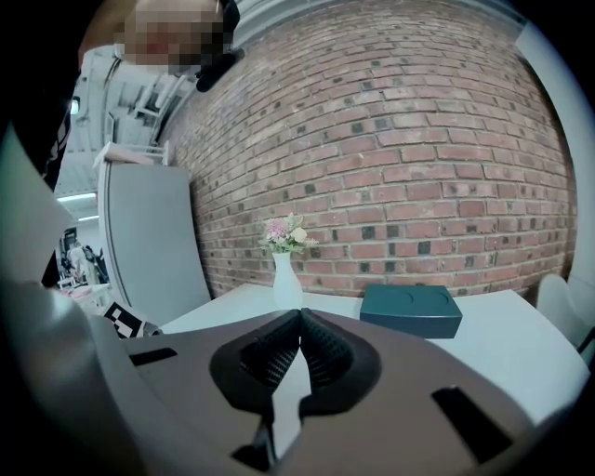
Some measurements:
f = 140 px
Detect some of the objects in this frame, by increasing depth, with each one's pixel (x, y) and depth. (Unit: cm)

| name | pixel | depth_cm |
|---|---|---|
| flower bouquet | [281, 235] | 40.2 |
| white vase | [287, 290] | 46.3 |

